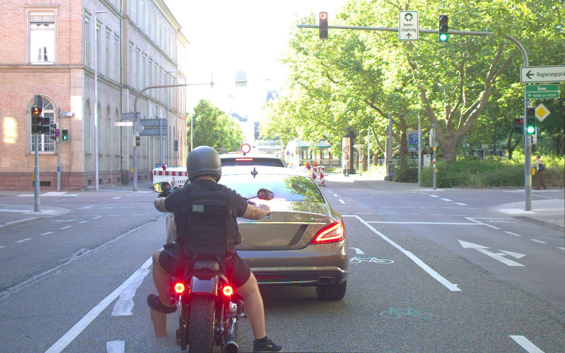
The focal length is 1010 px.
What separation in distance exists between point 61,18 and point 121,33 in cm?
893

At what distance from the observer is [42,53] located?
48564 millimetres

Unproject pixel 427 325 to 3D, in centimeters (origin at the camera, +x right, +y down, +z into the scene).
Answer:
(136, 140, 930)

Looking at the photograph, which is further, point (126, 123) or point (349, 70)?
point (349, 70)

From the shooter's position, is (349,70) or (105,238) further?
(349,70)

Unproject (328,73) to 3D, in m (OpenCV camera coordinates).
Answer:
(3.60, -7.53, 76.43)

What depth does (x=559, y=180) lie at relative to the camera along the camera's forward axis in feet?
169

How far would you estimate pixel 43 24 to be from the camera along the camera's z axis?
48.9 metres

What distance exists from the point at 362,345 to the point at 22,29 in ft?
141

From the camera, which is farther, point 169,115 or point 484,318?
point 169,115

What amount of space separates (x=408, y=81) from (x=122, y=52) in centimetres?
1661

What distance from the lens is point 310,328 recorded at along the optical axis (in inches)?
362

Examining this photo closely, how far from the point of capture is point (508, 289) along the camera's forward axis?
12.0m

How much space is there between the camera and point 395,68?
57.9m

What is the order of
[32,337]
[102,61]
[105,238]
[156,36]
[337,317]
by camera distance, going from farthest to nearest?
[156,36] > [102,61] > [105,238] > [337,317] > [32,337]

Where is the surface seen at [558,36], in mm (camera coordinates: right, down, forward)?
(13578, -6611, 49271)

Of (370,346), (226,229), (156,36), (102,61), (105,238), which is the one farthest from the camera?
(156,36)

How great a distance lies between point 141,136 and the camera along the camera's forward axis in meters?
63.6

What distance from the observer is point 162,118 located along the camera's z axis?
212 feet

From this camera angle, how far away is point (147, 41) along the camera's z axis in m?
66.1

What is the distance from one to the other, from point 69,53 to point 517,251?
114 ft

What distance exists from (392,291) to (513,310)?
5.61ft

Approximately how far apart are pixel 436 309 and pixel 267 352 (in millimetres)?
3148
